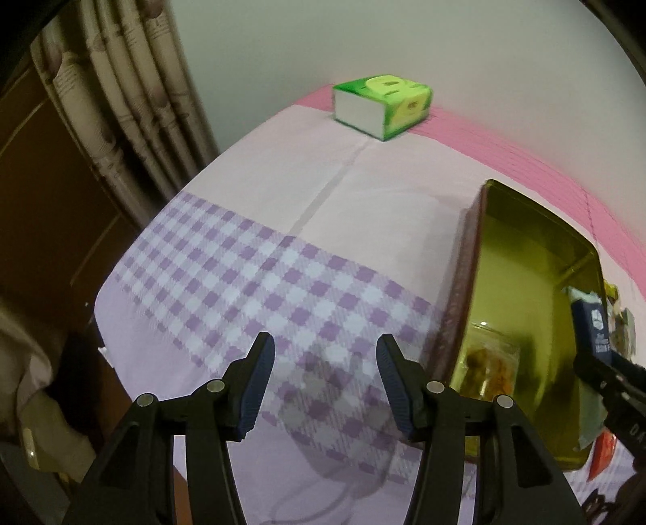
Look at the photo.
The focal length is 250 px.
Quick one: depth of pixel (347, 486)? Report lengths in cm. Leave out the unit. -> 12.3
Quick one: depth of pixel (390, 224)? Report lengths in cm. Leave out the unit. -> 22.3
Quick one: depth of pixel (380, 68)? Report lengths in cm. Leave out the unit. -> 35.0
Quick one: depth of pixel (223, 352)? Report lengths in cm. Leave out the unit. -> 17.5
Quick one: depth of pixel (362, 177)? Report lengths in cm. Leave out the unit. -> 25.8
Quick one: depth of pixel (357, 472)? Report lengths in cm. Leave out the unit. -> 12.8
